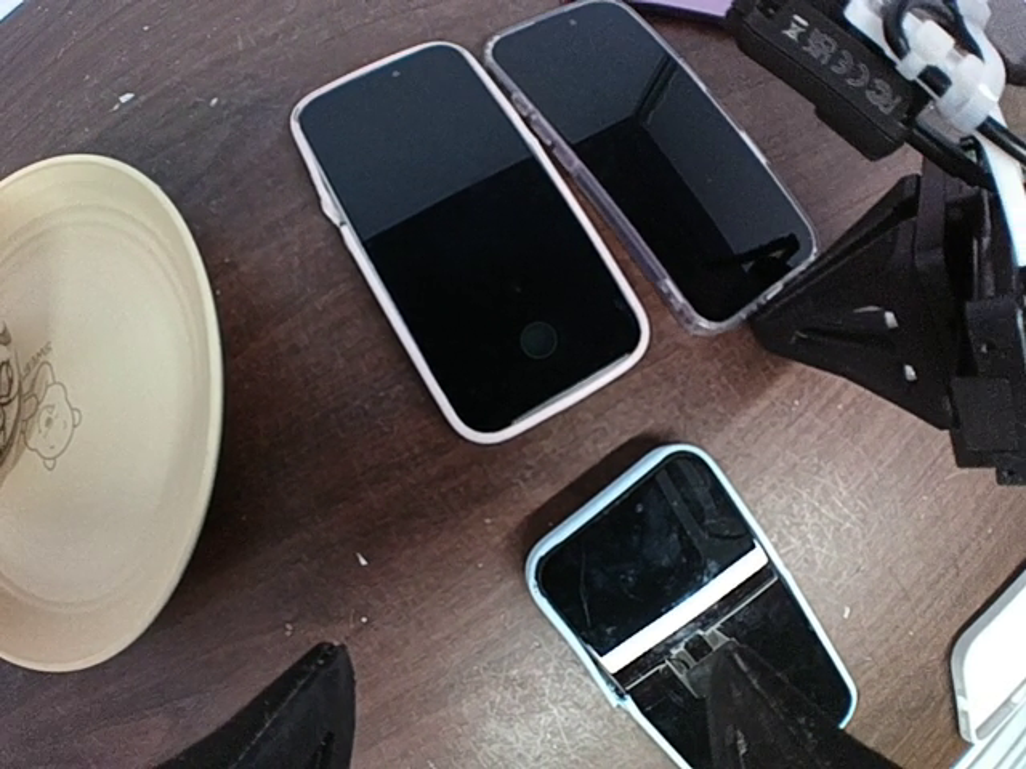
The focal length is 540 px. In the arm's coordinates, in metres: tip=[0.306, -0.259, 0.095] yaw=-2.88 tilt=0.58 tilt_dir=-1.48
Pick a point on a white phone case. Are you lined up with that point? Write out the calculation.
White phone case: at (329, 204)
Where the gripper would land: (505, 590)
Gap right in the image ≈ -0.065 m
Gap up in the image ≈ 0.132 m
Image right, in the arm's axes = (cos(yaw), sin(yaw)) = (cos(-2.88), sin(-2.88)) = (-0.966, -0.259)
Image up, in the arm's axes = (-sin(yaw), cos(yaw)) = (0.259, -0.966)
Move = gap right × image right + gap up × image up = -0.065 × (-0.966, -0.259) + 0.132 × (0.259, -0.966) = (0.097, -0.111) m
Target = tip + move = (0.306, -0.259) + (0.097, -0.111) = (0.403, -0.370) m
Length of the move = √(0.097² + (-0.111)²) = 0.147 m
Lined up (within 0.02 m)? 0.147 ≥ 0.02, so no
